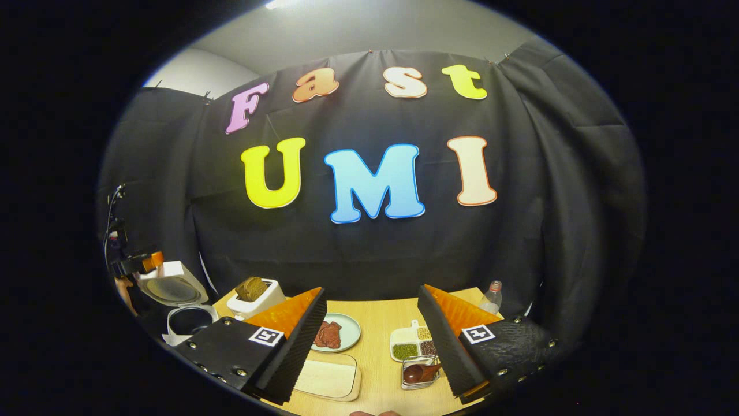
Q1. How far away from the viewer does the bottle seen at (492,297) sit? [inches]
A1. 13.4 inches

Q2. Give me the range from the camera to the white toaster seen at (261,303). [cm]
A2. 40.4 centimeters

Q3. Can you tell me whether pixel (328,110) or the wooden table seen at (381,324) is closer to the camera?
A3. the wooden table seen at (381,324)

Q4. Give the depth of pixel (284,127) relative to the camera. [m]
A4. 0.642 meters

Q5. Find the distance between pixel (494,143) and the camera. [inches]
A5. 24.3 inches

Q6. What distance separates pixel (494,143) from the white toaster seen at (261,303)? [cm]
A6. 107.8 centimeters

